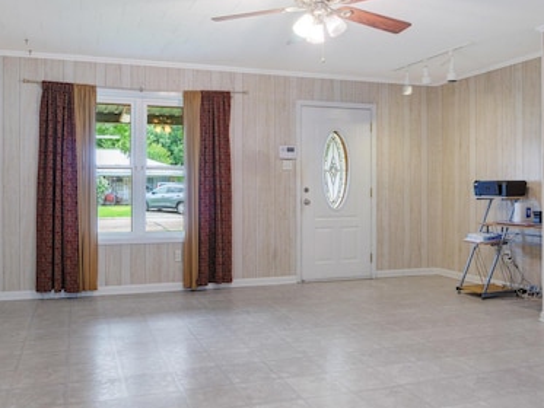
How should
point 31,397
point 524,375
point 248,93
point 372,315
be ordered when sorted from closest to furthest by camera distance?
point 31,397 < point 524,375 < point 372,315 < point 248,93

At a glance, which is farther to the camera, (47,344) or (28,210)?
(28,210)

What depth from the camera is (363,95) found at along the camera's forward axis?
6.32 meters

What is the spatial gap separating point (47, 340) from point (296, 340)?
1.91m

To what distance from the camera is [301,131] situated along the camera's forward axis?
6.01 m

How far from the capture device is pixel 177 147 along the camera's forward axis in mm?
5514

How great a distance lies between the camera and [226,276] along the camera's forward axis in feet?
18.4

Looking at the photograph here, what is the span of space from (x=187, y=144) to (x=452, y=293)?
3.32m

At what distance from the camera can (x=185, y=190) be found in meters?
5.49

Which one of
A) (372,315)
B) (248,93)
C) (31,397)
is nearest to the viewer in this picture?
(31,397)

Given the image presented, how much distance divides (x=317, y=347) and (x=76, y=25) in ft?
10.7

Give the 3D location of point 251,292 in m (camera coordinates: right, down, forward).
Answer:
(-0.24, 0.96, 5.55)

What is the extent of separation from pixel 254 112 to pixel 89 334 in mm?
3064

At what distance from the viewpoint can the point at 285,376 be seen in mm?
3195

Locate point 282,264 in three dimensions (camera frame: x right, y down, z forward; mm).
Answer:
(108, 708, 5990)

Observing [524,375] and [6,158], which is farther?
[6,158]

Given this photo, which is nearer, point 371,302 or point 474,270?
point 371,302

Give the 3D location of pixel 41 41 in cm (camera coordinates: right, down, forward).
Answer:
(-219, -154, 446)

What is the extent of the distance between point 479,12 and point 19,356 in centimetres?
426

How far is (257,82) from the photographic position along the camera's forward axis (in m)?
5.78

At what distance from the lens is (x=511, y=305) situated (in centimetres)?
517

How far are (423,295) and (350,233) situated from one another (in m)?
1.17

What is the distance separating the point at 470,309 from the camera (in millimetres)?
4961
